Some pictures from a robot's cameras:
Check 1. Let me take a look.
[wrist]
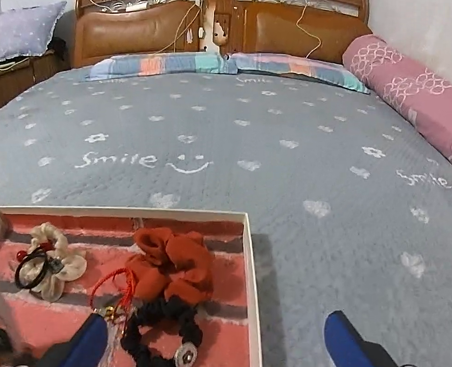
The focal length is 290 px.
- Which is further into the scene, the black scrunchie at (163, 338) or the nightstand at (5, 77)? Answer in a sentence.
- It's the nightstand.
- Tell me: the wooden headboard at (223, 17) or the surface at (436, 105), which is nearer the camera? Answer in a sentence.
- That would be the surface at (436, 105).
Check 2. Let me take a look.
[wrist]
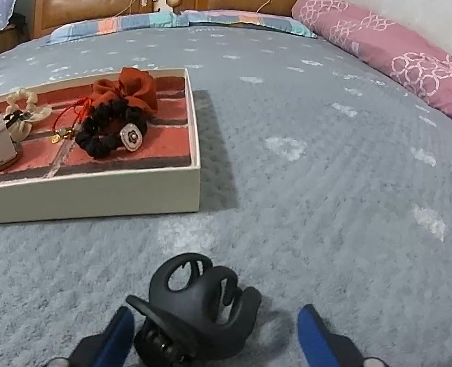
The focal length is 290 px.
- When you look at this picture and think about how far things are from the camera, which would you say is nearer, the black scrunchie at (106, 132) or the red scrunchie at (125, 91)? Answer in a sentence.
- The black scrunchie is nearer the lens.
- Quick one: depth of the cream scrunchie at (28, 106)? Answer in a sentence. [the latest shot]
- The depth is 27.1 centimetres.
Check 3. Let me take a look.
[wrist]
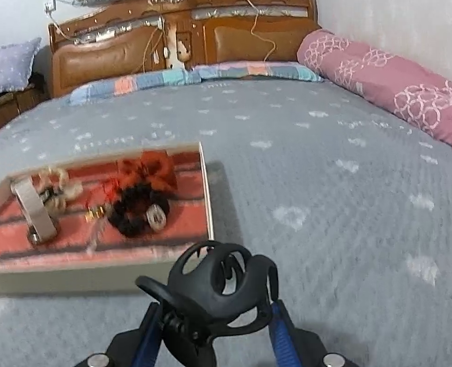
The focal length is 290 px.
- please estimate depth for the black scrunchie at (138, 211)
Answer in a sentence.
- It's roughly 28.0 centimetres from the lens.
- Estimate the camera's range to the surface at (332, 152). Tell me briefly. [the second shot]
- 25.5 centimetres.
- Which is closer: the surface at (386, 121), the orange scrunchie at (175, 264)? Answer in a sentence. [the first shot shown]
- It's the orange scrunchie at (175, 264).
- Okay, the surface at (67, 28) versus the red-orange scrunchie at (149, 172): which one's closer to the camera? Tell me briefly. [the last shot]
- Should be the red-orange scrunchie at (149, 172).
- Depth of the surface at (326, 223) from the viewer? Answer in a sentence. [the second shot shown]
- The surface at (326, 223) sits about 17.8 centimetres away.
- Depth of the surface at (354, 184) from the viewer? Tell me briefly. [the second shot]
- Depth: 21.8 centimetres.
